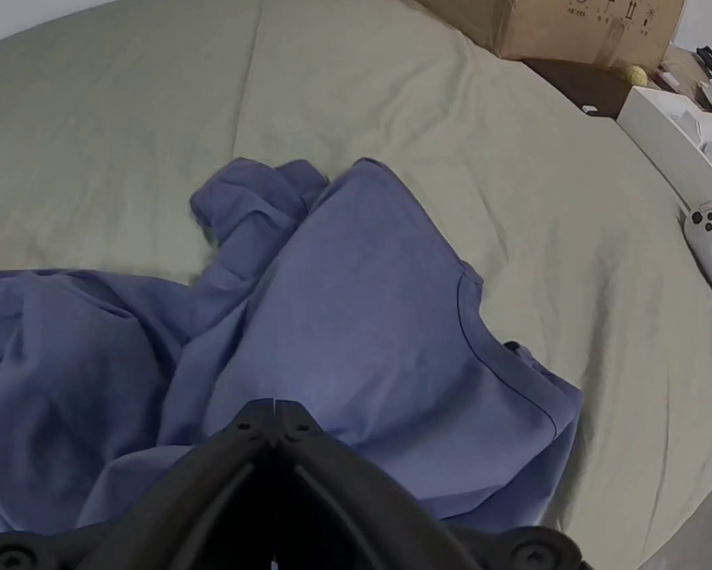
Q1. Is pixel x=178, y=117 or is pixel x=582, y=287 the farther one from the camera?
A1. pixel x=178, y=117

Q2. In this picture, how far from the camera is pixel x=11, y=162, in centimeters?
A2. 28.2cm

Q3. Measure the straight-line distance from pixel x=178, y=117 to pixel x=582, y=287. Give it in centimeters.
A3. 41.2cm

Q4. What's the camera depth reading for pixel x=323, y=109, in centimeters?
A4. 36.4cm

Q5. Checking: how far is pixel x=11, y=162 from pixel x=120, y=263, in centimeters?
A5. 24.1cm

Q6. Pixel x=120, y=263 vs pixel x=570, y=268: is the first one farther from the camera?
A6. no

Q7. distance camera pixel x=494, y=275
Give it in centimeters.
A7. 27.6cm

